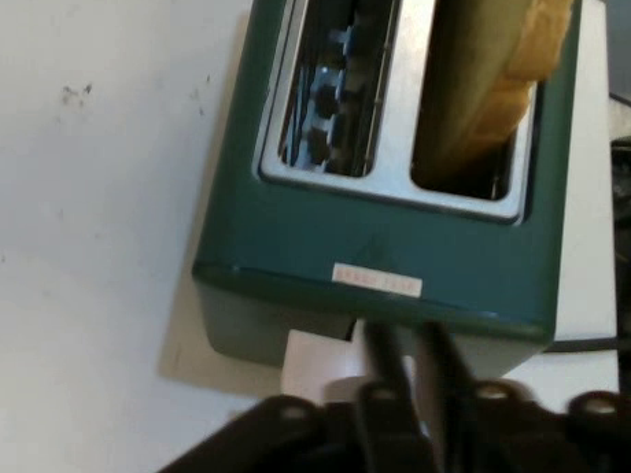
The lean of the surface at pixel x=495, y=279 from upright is 88°.
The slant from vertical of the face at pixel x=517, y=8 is 8°.
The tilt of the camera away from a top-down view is 18°.
